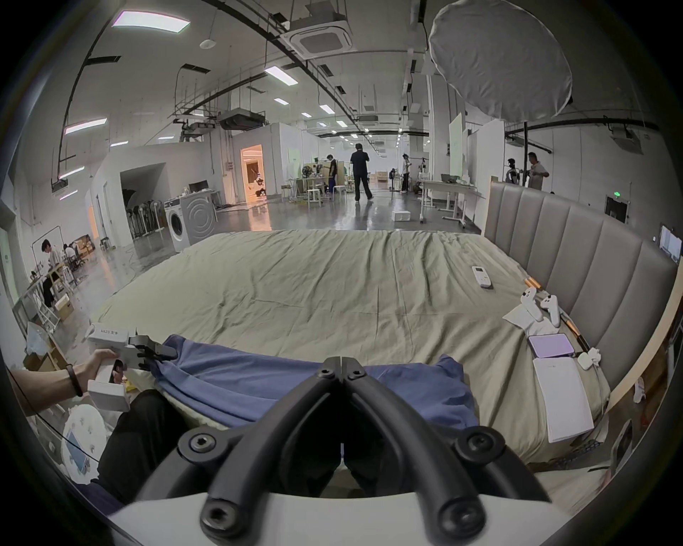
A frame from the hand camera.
please estimate depth for the surface at [208, 201]
2.42 m
Between the surface at [329, 196] and the surface at [240, 237], what's closest to the camera?
the surface at [240, 237]
Depth estimate for the surface at [184, 225], please.
2.12 m
Please estimate how far the surface at [208, 201] lies from the surface at [331, 193].
4.28 m
Please tell me the depth of the surface at [205, 182] as seen from the camera.
5.78 m
How far does the surface at [233, 211] lie from the point of view of this shot?
5.56 m
